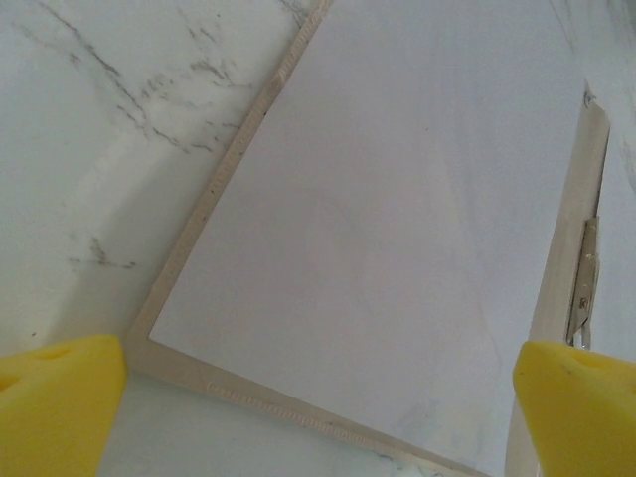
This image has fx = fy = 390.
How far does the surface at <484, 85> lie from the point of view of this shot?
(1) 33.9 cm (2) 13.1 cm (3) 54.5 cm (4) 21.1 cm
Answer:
4
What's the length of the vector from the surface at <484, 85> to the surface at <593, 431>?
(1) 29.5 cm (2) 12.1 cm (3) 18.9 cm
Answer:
3
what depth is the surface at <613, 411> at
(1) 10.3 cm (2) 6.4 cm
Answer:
2
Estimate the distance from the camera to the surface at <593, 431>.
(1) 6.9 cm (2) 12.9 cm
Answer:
1
